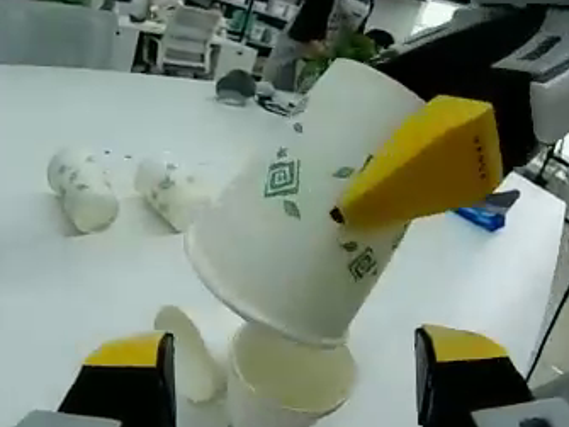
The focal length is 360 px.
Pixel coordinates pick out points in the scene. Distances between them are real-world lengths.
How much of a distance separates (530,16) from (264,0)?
4.215m

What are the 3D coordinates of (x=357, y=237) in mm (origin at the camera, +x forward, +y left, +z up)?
(105, -22, -7)

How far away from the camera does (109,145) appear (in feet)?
1.783

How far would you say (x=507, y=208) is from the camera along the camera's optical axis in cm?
71.5

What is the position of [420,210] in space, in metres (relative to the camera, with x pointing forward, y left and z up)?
(0.094, -0.037, 0.000)

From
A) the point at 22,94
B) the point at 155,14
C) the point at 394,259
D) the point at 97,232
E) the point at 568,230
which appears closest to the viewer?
the point at 97,232

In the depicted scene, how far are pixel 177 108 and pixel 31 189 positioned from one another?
0.523 m

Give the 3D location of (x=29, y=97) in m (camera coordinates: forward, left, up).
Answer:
(0.594, 0.545, 0.224)

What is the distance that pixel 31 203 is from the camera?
1.149 feet

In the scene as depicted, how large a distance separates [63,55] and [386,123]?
108.6 centimetres

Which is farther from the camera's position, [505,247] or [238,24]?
[238,24]

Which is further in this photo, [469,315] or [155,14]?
[155,14]

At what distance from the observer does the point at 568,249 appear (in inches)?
132.00

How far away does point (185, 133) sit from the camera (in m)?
0.698

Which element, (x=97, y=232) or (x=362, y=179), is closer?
(x=362, y=179)

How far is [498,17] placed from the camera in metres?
0.129

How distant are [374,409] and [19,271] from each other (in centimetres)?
34.2

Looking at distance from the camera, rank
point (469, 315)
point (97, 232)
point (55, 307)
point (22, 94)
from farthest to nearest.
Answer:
point (22, 94)
point (469, 315)
point (97, 232)
point (55, 307)

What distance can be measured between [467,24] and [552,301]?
306.0 centimetres

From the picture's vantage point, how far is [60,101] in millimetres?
631

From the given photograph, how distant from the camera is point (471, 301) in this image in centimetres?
46.5

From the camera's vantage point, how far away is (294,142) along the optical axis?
0.110 m

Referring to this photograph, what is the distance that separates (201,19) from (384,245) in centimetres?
315.0
